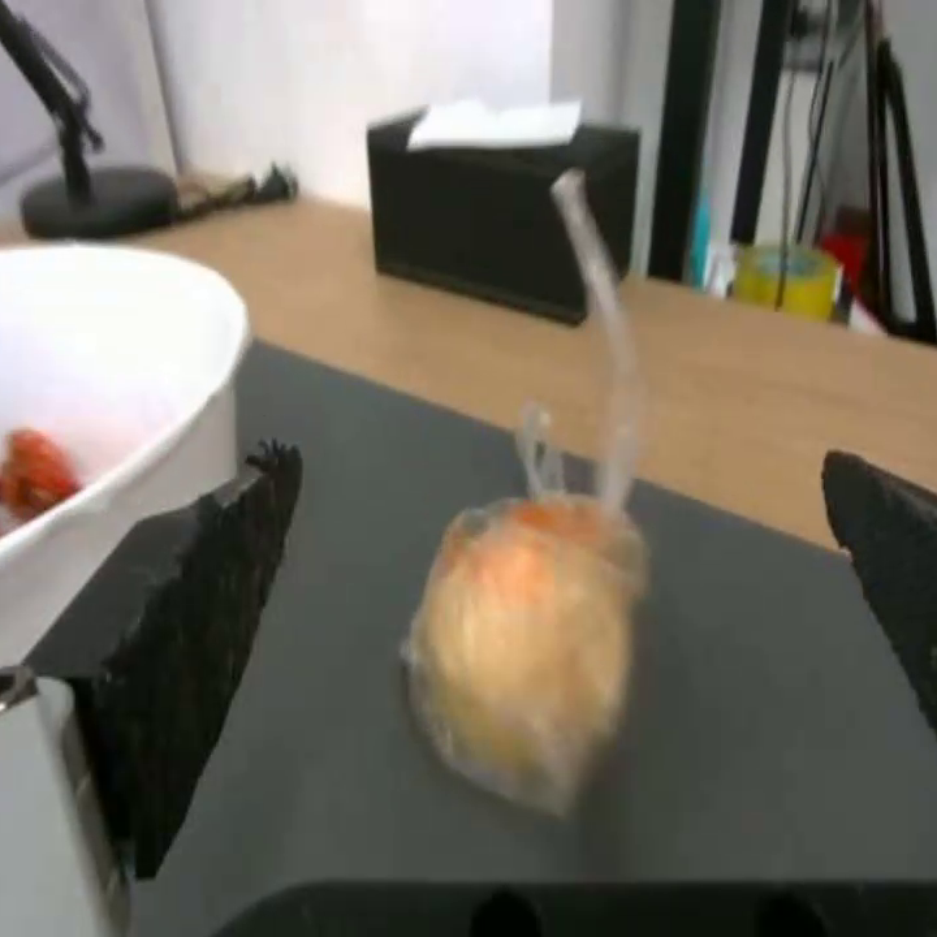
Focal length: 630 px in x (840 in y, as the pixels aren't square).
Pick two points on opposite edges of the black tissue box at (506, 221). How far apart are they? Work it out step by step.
True span ≈ 22.4 cm
Opposite edges: (373, 216), (631, 227)
Span in the image = √((631 - 373)² + (227 - 216)²) = 258 px
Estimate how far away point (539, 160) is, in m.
0.462
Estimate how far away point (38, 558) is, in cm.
17.6
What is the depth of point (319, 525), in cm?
31.7
